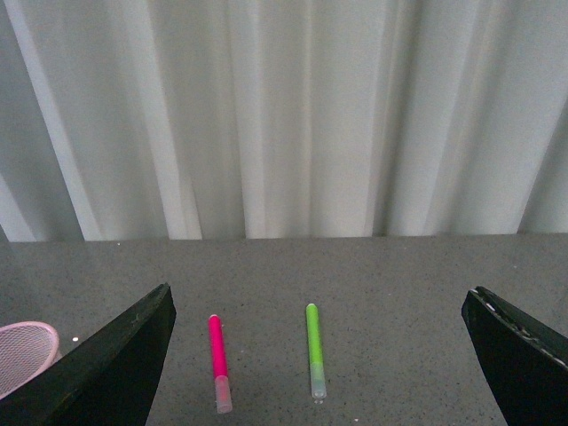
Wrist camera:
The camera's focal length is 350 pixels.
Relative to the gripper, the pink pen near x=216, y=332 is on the left.
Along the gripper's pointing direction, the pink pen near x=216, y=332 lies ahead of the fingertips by 0.234 m.
